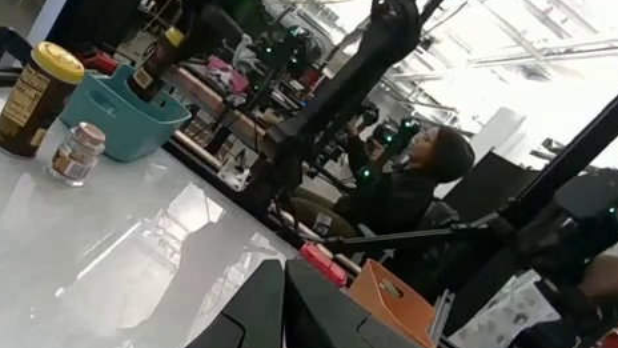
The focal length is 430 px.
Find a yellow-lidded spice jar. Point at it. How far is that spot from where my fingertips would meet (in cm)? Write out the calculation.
Where the fingertips would meet: at (286, 282), depth ≈ 11.0 cm
Yellow-lidded spice jar: at (52, 75), depth ≈ 40.5 cm
Ahead = object depth − fingertip depth = 40.5 − 11.0 = 29.5 cm
Right of the fingertips ≈ -19.3 cm
Down from the fingertips ≈ -14.3 cm
Straight-line distance = √(ahead² + right² + down²) = √(29.5² + (-19.3)² + (-14.3)²) = 38.0 cm
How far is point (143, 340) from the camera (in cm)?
33.8
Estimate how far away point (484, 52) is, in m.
4.02
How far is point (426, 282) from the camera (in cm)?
78.8
